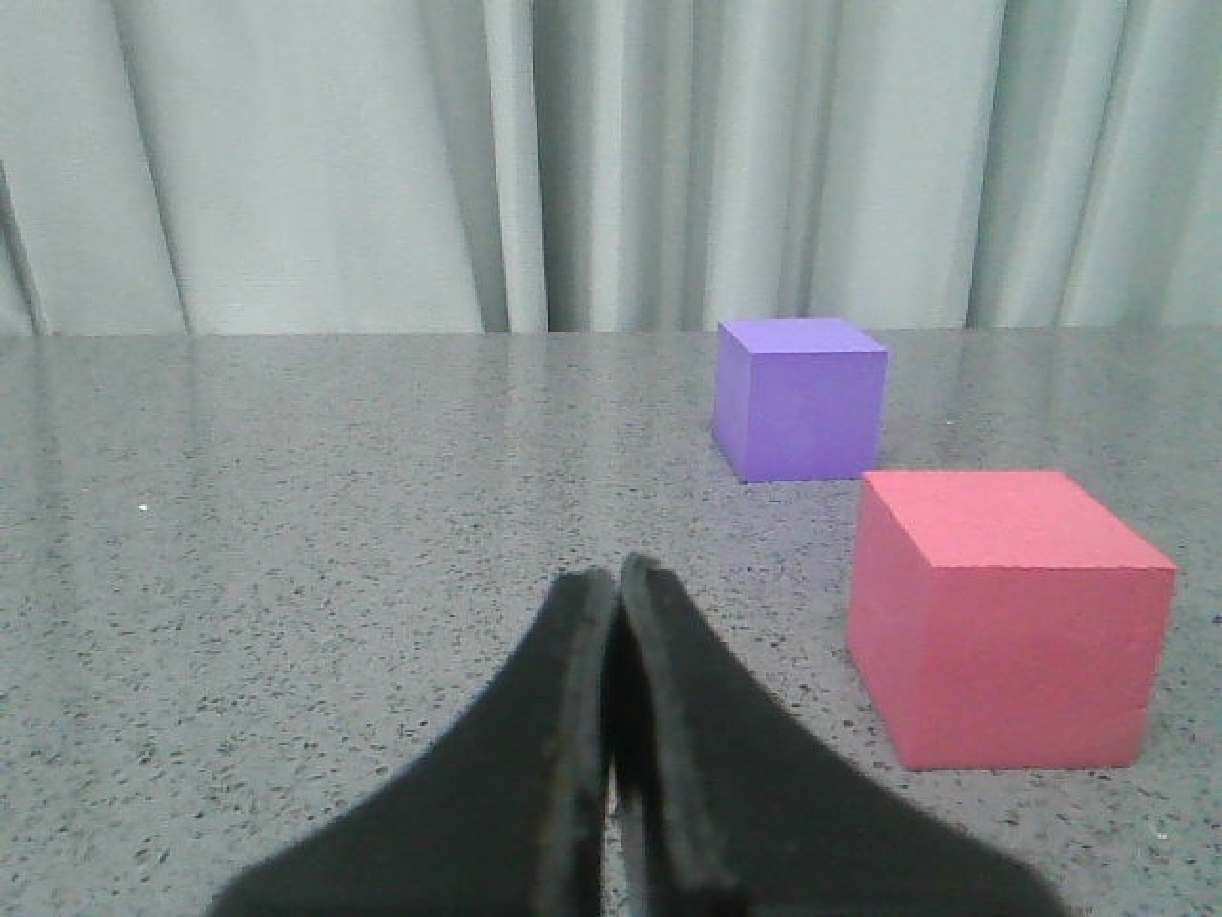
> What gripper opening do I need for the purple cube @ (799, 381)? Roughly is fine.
3 inches
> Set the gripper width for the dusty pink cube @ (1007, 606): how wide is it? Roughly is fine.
3 inches
